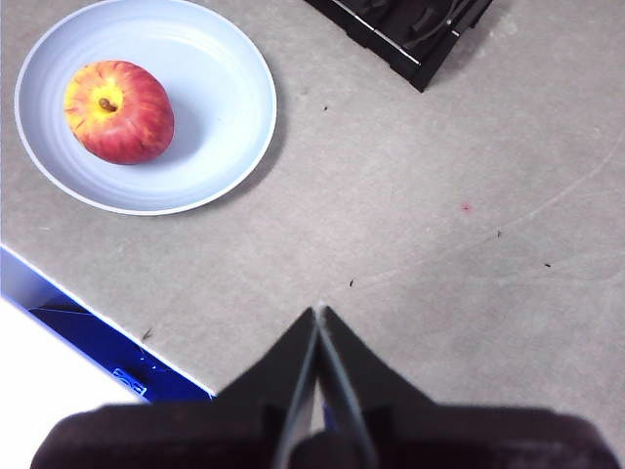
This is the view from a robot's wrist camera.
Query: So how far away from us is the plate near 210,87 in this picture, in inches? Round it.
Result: 15
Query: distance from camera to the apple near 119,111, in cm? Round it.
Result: 30
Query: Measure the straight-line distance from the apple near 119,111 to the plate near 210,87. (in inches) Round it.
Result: 4
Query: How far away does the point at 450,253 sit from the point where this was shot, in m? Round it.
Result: 0.39
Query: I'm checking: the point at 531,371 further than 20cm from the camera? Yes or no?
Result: Yes.
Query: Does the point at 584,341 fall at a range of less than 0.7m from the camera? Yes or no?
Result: Yes.
